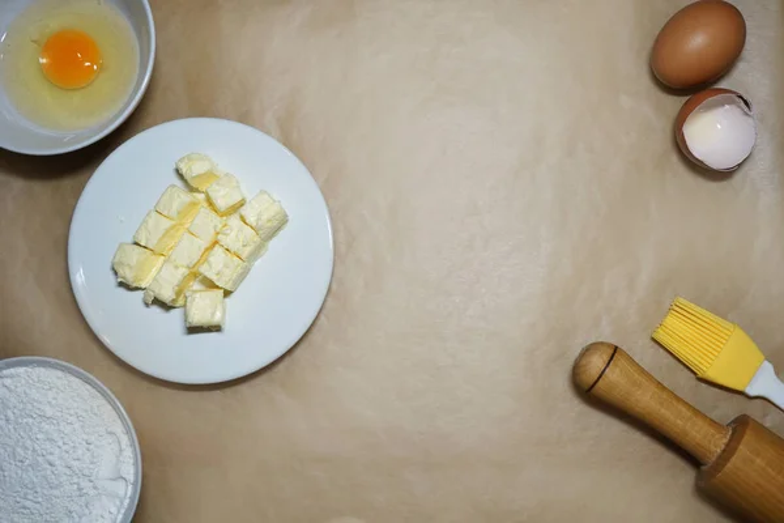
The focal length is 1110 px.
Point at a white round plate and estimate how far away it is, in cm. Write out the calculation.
Position in the image: (254, 301)
Opposite edges: (79, 202), (319, 306)
Apparent size = sqrt((319 - 79)^2 + (306 - 202)^2) = 262 px
Physical size: about 15.0 cm
Depth = focal length * physical size / apparent size = 1110 * 15.0 / 262 = 63.5 cm
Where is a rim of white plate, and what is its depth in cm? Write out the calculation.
Position in the image: (238, 373)
Opposite edges: (68, 250), (329, 279)
Apparent size = sqrt((329 - 68)^2 + (279 - 250)^2) = 263 px
Physical size: about 15.0 cm
Depth = focal length * physical size / apparent size = 1110 * 15.0 / 263 = 63.3 cm
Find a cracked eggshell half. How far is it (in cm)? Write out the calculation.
Position in the image: (716, 128)
Opposite edges: (702, 92), (732, 170)
Apparent size = sqrt((732 - 702)^2 + (170 - 92)^2) = 84 px
Physical size: about 4.8 cm
Depth = focal length * physical size / apparent size = 1110 * 4.8 / 84 = 63.4 cm
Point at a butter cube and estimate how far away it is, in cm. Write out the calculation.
Position in the image: (136, 264)
Opposite edges: (114, 258), (157, 272)
Apparent size = sqrt((157 - 114)^2 + (272 - 258)^2) = 45 px
Physical size: about 2.6 cm
Depth = focal length * physical size / apparent size = 1110 * 2.6 / 45 = 64.1 cm
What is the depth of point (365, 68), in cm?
67.1
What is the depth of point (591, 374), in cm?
61.6
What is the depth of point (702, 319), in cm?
64.3
